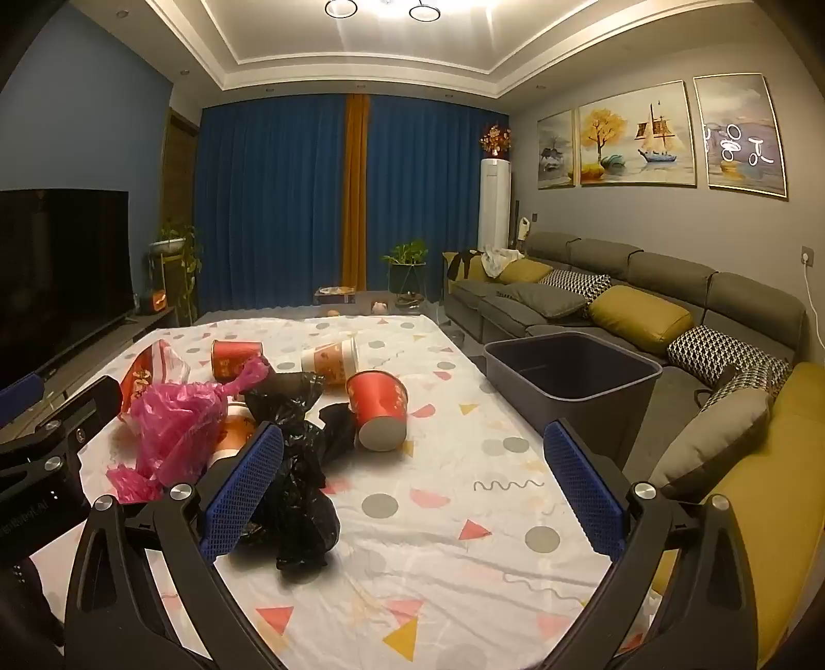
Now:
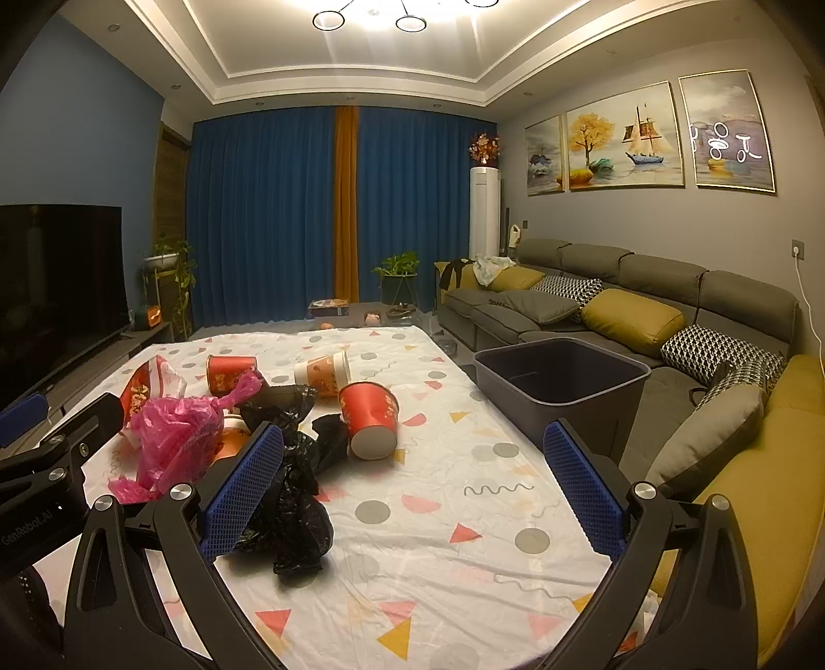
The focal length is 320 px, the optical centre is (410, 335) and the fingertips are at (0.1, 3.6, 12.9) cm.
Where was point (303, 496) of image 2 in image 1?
[308, 489]
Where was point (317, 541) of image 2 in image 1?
[323, 537]
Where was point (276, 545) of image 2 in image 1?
[279, 538]
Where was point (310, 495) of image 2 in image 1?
[316, 488]
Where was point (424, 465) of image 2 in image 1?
[433, 458]
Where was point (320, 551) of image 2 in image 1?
[326, 546]
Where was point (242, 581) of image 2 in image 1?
[243, 575]
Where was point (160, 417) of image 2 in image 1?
[161, 403]
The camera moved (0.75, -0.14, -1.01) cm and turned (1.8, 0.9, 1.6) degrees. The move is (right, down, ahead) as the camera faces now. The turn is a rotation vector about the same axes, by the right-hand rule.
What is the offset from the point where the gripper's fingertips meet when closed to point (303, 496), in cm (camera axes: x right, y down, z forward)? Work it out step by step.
Match in image 1: (308, 489)
Lens distortion: too large to triangulate
Depth by eye ≈ 20.3 cm
Right of the camera ≈ -7.9 cm
Down from the camera ≈ 11.8 cm
From the fingertips = (right, down, depth) - fingertips = (-7.9, 11.8, 20.3) - (0.1, 3.6, 12.9) = (-8.0, 8.2, 7.4) cm
Would closing now pinch that exact spot? no
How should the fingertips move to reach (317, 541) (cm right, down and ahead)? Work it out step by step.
Match in image 1: (323, 537)
Lens distortion: too large to triangulate
Depth by eye ≈ 18.9 cm
Right of the camera ≈ -6.7 cm
Down from the camera ≈ 15.0 cm
From the fingertips = (right, down, depth) - fingertips = (-6.7, 15.0, 18.9) - (0.1, 3.6, 12.9) = (-6.8, 11.4, 6.0) cm
Would closing now pinch that exact spot? no
